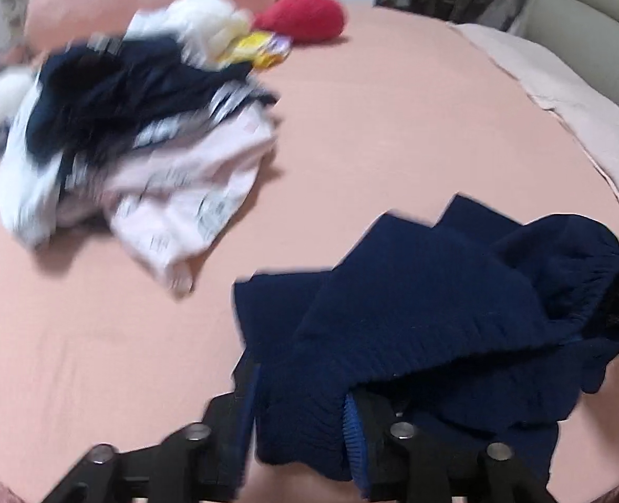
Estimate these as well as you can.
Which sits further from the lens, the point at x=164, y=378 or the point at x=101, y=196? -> point at x=101, y=196
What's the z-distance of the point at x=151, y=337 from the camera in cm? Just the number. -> 20.8
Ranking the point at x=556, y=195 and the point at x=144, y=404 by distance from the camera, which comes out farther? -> point at x=556, y=195
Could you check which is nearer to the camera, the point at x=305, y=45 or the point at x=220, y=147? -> point at x=220, y=147
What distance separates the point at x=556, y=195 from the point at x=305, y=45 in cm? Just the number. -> 55.2
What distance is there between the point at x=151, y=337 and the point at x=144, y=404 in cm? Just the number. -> 5.0
